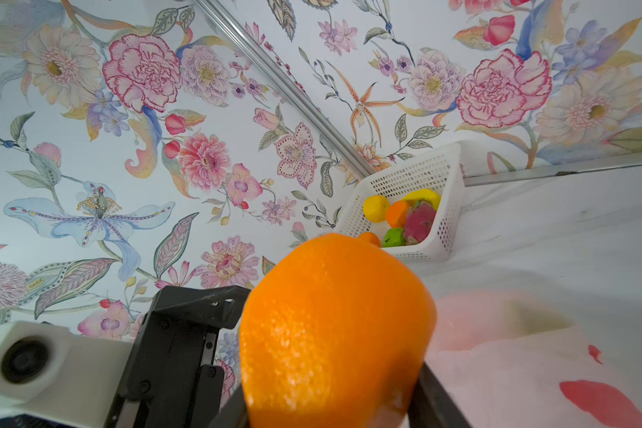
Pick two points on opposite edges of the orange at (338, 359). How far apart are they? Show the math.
Actual span ≈ 5.5 cm
Endpoints: (240, 327), (414, 384)
Apparent span = √((414 - 240)² + (384 - 327)²) = 183 px
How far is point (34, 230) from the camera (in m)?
0.51
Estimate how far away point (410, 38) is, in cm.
47.1
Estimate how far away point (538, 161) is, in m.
0.52
